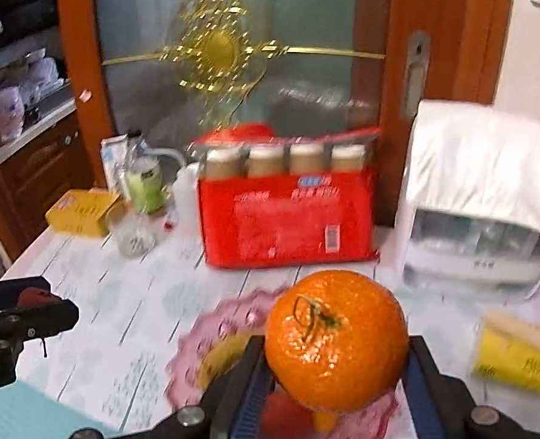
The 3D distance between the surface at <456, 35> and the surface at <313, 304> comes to 0.56 metres.
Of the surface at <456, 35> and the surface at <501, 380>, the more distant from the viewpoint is the surface at <456, 35>.
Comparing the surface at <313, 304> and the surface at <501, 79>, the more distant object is the surface at <501, 79>.
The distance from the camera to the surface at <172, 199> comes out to 0.75 metres.
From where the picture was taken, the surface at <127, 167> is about 0.73 metres away.
